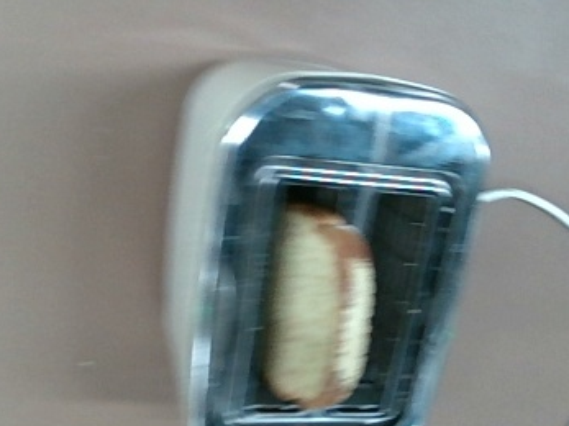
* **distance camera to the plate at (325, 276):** not found
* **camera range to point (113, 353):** 0.520 m
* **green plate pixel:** not in this picture
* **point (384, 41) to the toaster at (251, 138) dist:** 0.233 m
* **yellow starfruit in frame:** no
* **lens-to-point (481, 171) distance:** 0.360 m
